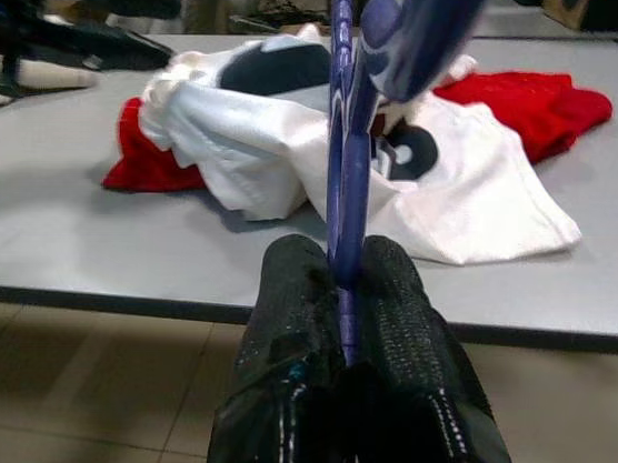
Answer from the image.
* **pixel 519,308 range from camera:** 0.26 metres
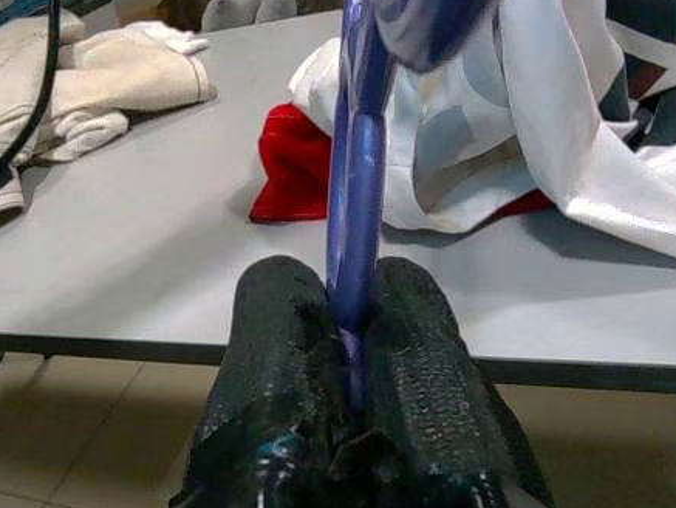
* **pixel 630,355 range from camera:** 0.27 metres
